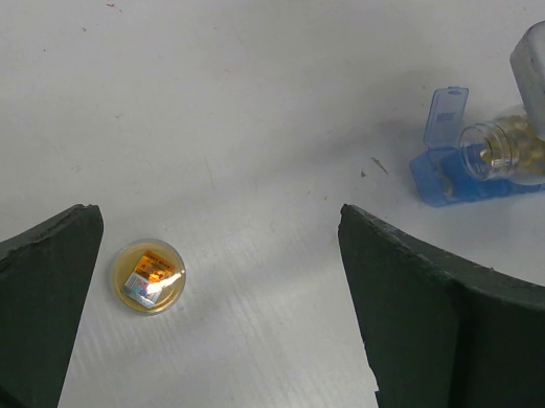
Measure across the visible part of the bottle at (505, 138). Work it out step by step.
Real size ≈ 4.0 cm
Endpoints: (505, 115), (505, 179)
Apparent size = 179 − 115 = 64 px
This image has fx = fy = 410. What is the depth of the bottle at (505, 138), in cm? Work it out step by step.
Distance = focal length × real size / apparent size = 410 × 4.0 / 64 = 25.6 cm
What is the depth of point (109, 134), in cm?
24.8
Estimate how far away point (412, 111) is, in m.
0.309
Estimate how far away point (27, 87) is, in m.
0.247
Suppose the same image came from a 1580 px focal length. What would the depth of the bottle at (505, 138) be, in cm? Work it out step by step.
Distance = focal length × real size / apparent size = 1580 × 4.0 / 64 = 98.8 cm
